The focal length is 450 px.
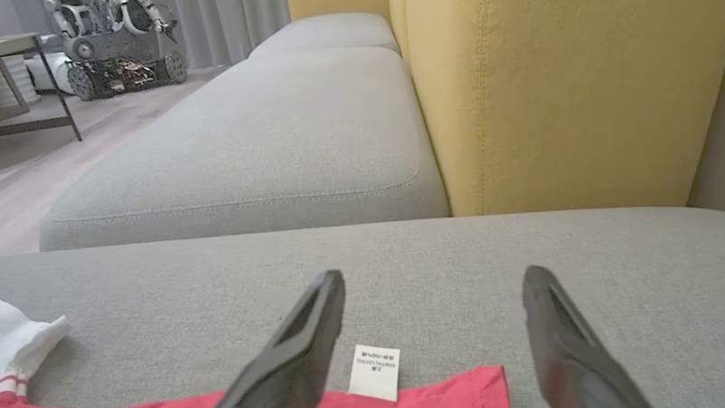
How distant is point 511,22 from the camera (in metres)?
0.449

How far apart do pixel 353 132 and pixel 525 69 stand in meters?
0.320

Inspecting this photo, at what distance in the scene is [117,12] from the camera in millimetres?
3170

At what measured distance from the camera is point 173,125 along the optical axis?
2.792 feet

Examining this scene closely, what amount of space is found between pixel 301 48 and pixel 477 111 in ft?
3.998

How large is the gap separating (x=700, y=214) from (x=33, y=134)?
9.426 feet

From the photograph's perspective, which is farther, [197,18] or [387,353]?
[197,18]

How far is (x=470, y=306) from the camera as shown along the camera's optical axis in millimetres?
288

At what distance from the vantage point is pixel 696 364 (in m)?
0.221

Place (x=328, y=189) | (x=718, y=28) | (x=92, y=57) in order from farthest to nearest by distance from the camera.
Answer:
(x=92, y=57) > (x=328, y=189) > (x=718, y=28)

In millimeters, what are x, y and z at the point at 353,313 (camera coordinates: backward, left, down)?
(-298, 6, 73)

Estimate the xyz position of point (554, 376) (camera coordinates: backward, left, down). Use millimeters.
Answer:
(-79, -37, 33)

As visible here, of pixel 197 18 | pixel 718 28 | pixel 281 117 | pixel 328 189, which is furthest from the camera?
pixel 197 18

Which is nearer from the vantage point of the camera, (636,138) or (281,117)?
(636,138)

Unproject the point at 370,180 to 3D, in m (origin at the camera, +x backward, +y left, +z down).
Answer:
(-0.612, -0.011, -0.030)

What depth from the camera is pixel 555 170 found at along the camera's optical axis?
1.668ft

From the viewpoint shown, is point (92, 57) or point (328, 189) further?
point (92, 57)

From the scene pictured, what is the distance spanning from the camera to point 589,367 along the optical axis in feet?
0.239

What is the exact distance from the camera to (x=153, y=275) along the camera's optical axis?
38.8 centimetres

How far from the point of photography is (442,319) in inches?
11.06

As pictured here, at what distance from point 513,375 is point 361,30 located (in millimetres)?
1893

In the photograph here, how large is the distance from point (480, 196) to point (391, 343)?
0.328m

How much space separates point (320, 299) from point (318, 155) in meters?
0.569
